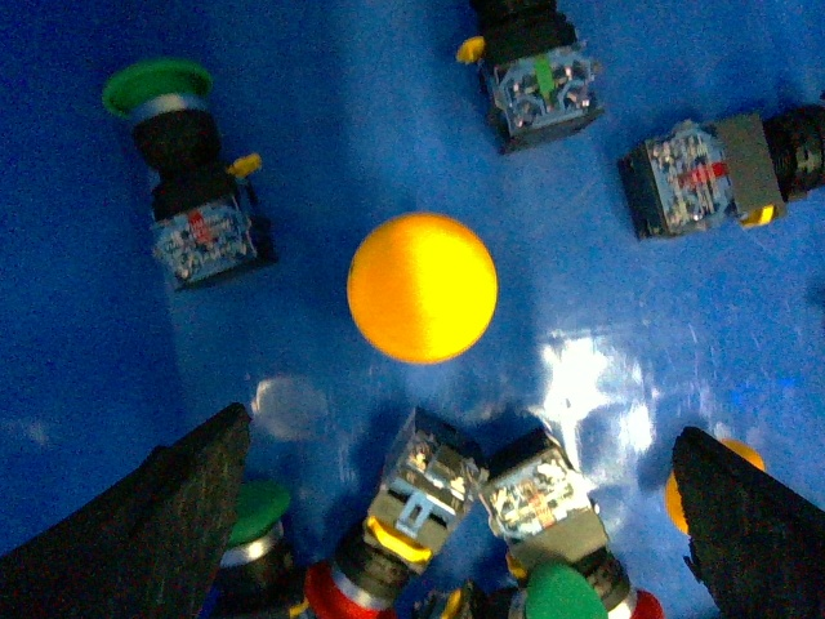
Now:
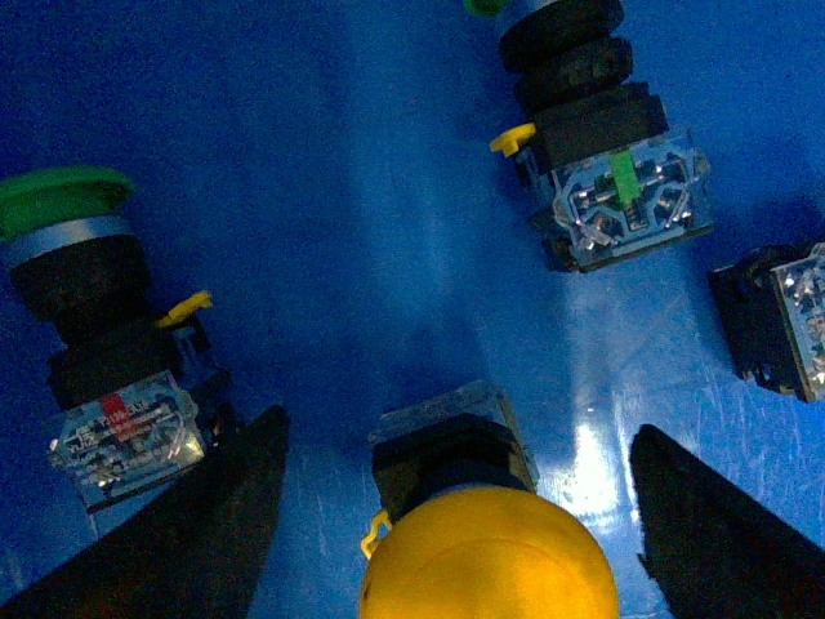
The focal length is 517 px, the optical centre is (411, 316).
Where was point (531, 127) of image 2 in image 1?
[482, 39]
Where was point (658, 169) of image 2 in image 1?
[567, 72]
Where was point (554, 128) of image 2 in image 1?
[497, 40]
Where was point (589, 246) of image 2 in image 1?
[519, 124]
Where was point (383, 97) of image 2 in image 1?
[386, 28]
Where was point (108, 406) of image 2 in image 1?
[192, 218]
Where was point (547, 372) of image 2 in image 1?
[496, 228]
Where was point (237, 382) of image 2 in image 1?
[275, 227]
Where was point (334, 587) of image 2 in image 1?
[337, 378]
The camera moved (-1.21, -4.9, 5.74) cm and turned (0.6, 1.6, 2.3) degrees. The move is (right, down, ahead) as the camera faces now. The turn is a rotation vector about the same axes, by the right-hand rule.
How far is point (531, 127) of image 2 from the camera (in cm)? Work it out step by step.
Same point in image 1: (482, 39)
Lens distortion: small
Without the rotation = (482, 39) rotated by (-0.6, -1.6, -2.3) degrees = (456, 44)
Shift in y = 44 - 127 = -83 px
Pixels from centre = 44 - 316 = -272 px
Depth = (focal length * move down - pixels from centre * move ahead) / shift = (517 * (-4.9) - (-272) * 5.74) / (-83) = (-2533.3 - (-1561.28)) / (-83) = -972.02 / (-83) = 11.7 cm
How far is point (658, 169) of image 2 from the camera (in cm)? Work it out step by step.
Same point in image 1: (567, 72)
Lens distortion: small
Without the rotation = (567, 72) rotated by (-0.6, -1.6, -2.3) degrees = (541, 75)
Shift in x = 541 - 658 = -117 px
Pixels from centre = 541 - 411 = 130 px
Depth = (focal length * move right - pixels from centre * move ahead) / shift = (517 * (-1.21) - 130 * 5.74) / (-117) = (-625.57 - 746.2) / (-117) = -1371.77 / (-117) = 11.7 cm
